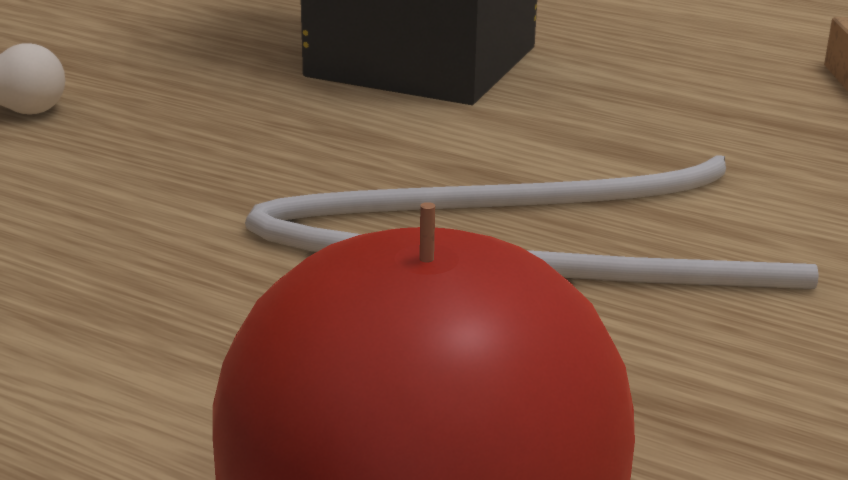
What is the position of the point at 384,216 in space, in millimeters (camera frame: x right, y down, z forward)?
(-12, -7, 391)

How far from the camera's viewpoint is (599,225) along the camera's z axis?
0.388 m

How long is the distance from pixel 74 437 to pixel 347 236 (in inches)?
4.10

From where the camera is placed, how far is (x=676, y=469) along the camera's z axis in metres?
0.284

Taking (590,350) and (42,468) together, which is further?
(42,468)

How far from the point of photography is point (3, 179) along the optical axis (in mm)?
409

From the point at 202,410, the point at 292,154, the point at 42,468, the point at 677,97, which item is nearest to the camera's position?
the point at 42,468

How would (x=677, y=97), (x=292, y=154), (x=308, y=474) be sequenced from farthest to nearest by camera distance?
1. (x=677, y=97)
2. (x=292, y=154)
3. (x=308, y=474)

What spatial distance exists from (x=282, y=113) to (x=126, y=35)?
0.110 metres

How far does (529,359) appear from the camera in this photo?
206 millimetres

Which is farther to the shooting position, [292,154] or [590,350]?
[292,154]

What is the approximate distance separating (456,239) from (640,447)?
0.089m

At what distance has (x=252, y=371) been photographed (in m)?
0.214

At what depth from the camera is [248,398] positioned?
213 mm

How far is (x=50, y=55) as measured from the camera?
0.449m

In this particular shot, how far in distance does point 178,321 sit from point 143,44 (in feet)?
0.724

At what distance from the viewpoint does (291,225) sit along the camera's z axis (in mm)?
369

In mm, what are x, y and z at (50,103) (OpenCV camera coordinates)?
(-131, -48, 451)

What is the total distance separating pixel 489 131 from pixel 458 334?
25.1 cm

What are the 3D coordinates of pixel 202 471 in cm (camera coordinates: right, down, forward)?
(-4.8, 5.1, 28.0)

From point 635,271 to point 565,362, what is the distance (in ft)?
0.484

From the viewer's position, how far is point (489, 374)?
203 mm
